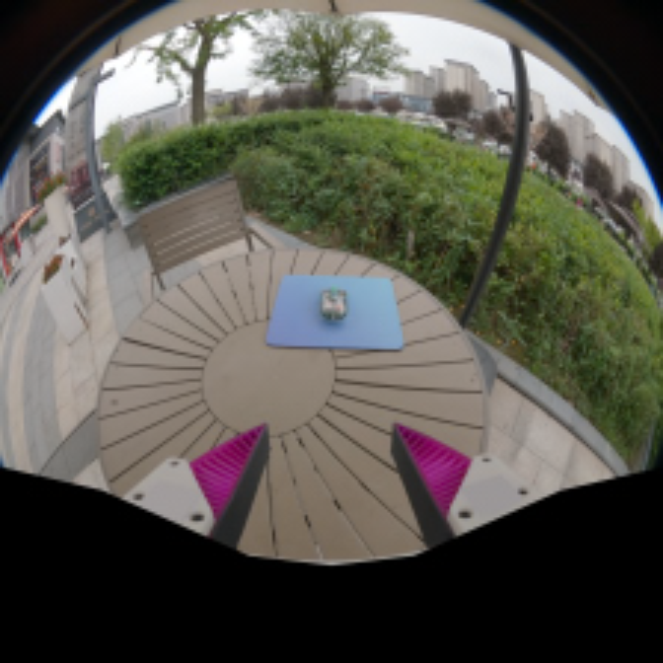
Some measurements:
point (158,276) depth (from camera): 0.926 m
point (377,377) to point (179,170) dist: 3.462 m
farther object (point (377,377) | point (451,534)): point (377,377)
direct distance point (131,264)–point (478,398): 3.032 m
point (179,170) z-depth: 2.334 m
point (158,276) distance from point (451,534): 1.217 m
